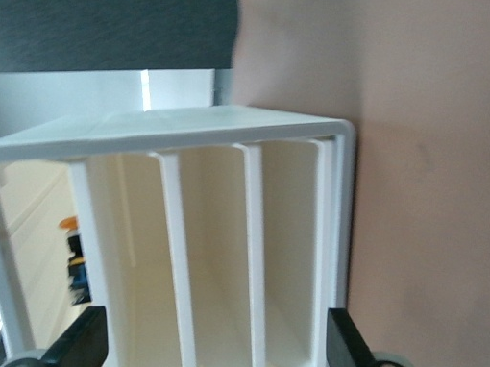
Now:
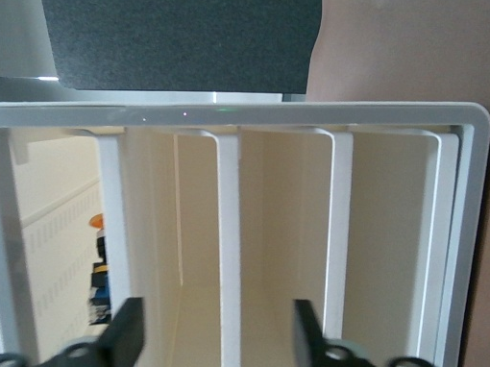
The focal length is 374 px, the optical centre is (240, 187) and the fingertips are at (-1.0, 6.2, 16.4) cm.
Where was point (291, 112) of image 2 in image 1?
[215, 135]
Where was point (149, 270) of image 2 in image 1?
[113, 256]
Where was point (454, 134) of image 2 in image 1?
[332, 140]
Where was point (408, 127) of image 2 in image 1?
[299, 138]
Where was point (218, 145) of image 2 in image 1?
[163, 162]
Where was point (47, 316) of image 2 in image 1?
[34, 297]
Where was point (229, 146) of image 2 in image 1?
[171, 162]
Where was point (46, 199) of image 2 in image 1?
[21, 207]
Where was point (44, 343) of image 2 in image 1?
[34, 319]
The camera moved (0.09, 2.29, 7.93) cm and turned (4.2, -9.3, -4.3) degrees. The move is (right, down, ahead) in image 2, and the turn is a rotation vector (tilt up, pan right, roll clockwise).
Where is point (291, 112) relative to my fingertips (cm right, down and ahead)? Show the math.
Match in image 1: (215, 135)
Lens distortion: small
Corrected for the turn = (215, 135) rotated by (-4.2, 9.3, 4.3) degrees = (279, 163)
Parallax in y = 163 - 112 = 51 px
Pixels from centre = 163 - 187 = -24 px
Depth = (focal length * move down - pixels from centre * move ahead) / parallax = (374 * 2.29 - (-24) * 7.93) / 51 = (856.46 - (-190.32)) / 51 = 1046.78 / 51 = 20.5 cm
Right of the camera = (x - centre x) * depth / focal length = (291 - 240) * 20.5 / 374 = 2.8 cm
Down from the camera = (y - centre y) * depth / focal length = (112 - 187) * 20.5 / 374 = -4.1 cm
From the fingertips = (right, down, depth) - fingertips = (2.8, -4.1, 20.5) - (-1.0, 6.2, 16.4) = (3.8, -10.3, 4.1) cm
Would the fingertips close on that exact spot? no
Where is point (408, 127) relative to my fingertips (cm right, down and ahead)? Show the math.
Match in image 1: (299, 138)
Lens distortion: small
Corrected for the turn = (299, 138) rotated by (-4.2, 9.3, 4.3) degrees = (365, 171)
Parallax in y = 171 - 127 = 44 px
Pixels from centre = 171 - 187 = -16 px
Depth = (focal length * move down - pixels from centre * move ahead) / parallax = (374 * 2.29 - (-16) * 7.93) / 44 = (856.46 - (-126.88)) / 44 = 983.34 / 44 = 22.3 cm
Right of the camera = (x - centre x) * depth / focal length = (408 - 240) * 22.3 / 374 = 10.0 cm
Down from the camera = (y - centre y) * depth / focal length = (127 - 187) * 22.3 / 374 = -3.6 cm
From the fingertips = (right, down, depth) - fingertips = (10.0, -3.6, 22.3) - (-1.0, 6.2, 16.4) = (11.0, -9.8, 5.9) cm
Would the fingertips close on that exact spot? no
